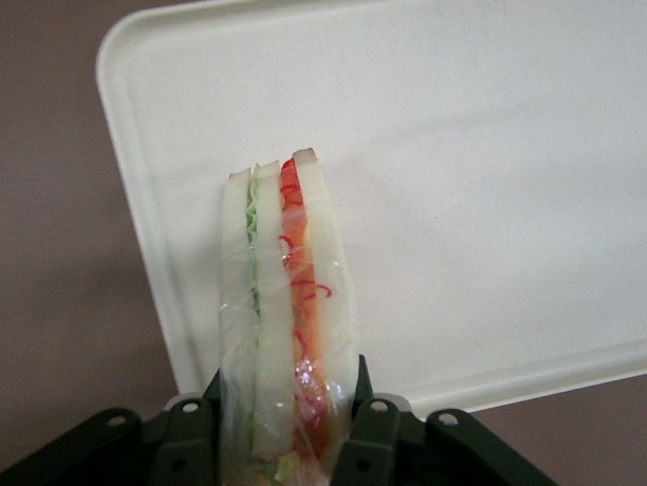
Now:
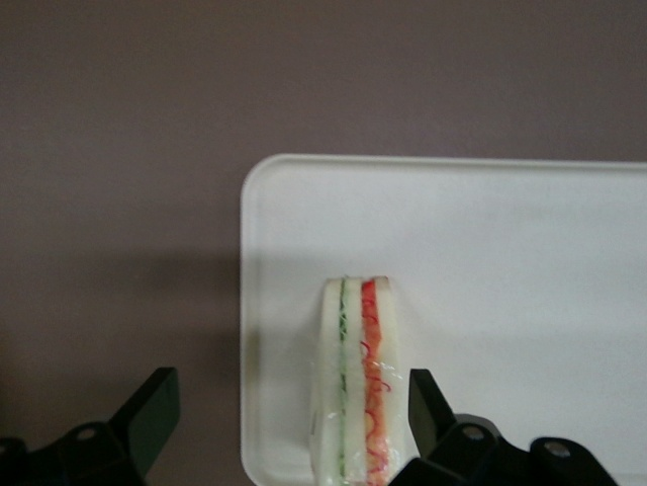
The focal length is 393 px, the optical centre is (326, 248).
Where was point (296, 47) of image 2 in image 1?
out of view
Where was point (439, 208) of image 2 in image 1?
[369, 53]
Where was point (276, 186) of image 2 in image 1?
[146, 65]
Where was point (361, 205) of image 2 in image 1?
[266, 68]
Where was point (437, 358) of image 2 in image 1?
[406, 251]
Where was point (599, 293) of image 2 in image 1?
[587, 126]
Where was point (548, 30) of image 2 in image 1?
out of view
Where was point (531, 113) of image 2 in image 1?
out of view
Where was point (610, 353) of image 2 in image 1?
[609, 200]
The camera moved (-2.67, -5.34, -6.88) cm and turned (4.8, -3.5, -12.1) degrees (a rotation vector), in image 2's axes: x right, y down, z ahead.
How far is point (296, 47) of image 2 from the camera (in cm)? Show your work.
In image 1: out of view, so can't triangulate
Depth ≈ 29.1 cm
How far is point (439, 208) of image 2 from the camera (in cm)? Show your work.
In image 1: (369, 53)
Lens distortion: small
Corrected for the turn = (369, 53) rotated by (-4.8, 3.5, 12.1) degrees = (427, 106)
Shift in y = 106 − 208 = -102 px
Pixels from centre = 106 − 248 = -142 px
Depth = (focal length × move down − pixels from centre × move ahead) / shift = (393 × (-5.34) − (-142) × (-6.88)) / (-102) = (-2098.62 − 976.96) / (-102) = -3075.58 / (-102) = 30.2 cm
